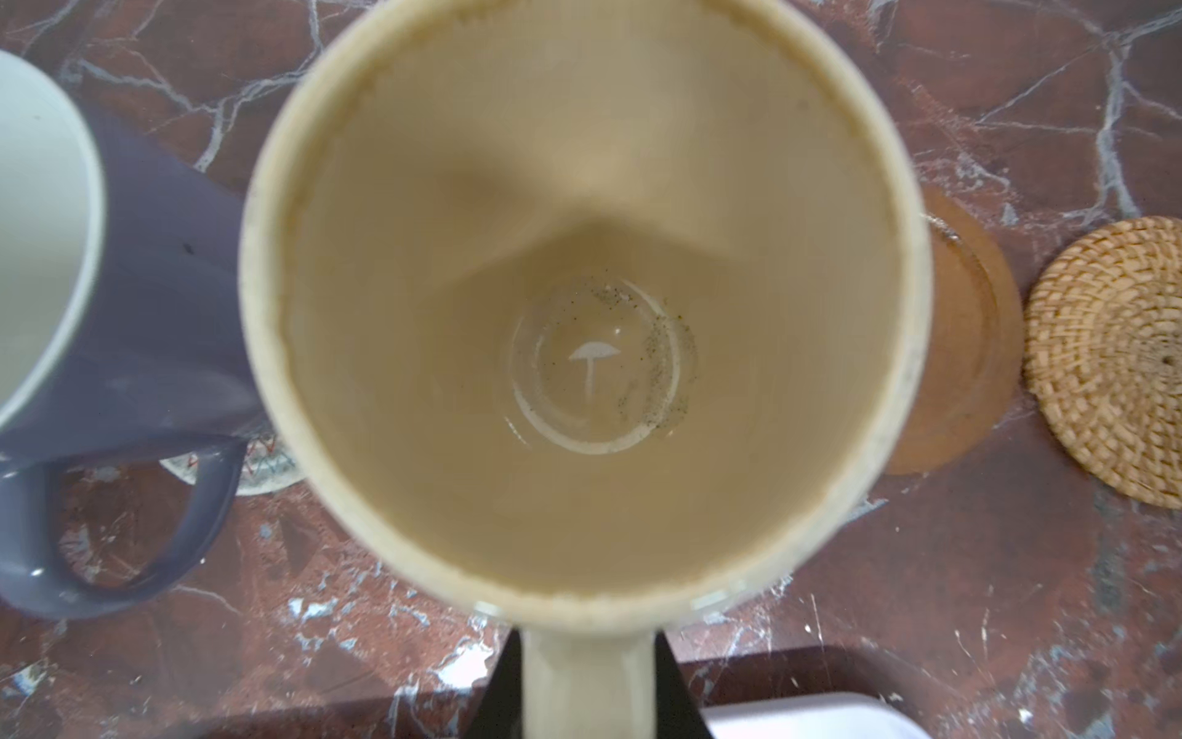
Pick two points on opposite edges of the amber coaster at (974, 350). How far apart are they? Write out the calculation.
Actual size ≈ 8.9 cm
Edge pixels: (947, 461), (979, 223)
Size in the image = √((979 − 947)² + (461 − 223)²) = 240 px
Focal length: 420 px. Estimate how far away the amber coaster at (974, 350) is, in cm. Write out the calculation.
Depth = focal length × actual size ÷ size in the image = 420 × 8.9 ÷ 240 = 15.6 cm
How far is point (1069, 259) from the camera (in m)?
0.17
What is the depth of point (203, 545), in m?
0.13
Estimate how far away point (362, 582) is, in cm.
16.4
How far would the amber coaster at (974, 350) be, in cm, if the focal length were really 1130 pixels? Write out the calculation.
Depth = focal length × actual size ÷ size in the image = 1130 × 8.9 ÷ 240 = 41.9 cm
